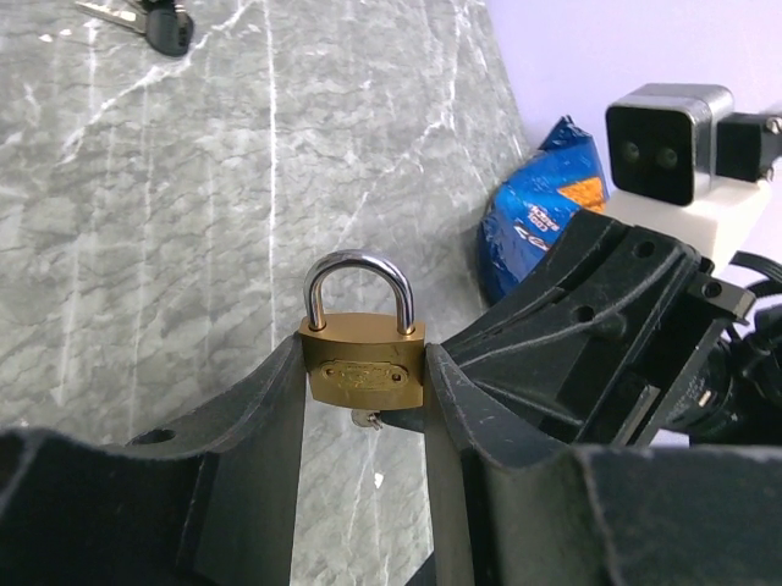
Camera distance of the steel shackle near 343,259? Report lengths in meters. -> around 0.133 m
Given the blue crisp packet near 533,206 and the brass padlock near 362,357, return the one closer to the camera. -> the brass padlock
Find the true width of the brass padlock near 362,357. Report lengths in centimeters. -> around 3.7 cm
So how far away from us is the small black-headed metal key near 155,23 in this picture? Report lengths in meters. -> around 0.257 m
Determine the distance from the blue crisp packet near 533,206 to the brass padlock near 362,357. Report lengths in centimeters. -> around 43.9 cm
